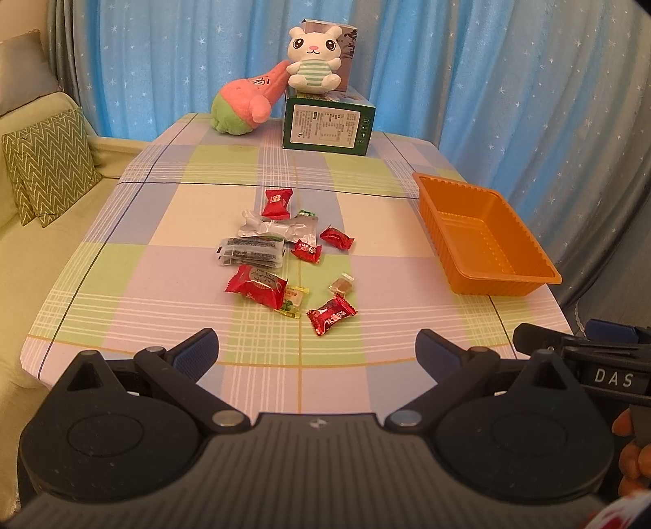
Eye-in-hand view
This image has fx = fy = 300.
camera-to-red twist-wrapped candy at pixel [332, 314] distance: 0.344 metres
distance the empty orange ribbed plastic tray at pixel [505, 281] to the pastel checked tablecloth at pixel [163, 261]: 0.471 metres
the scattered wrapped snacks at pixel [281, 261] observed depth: 0.393 metres
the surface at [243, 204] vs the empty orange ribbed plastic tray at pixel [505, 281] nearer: The empty orange ribbed plastic tray at pixel [505, 281]
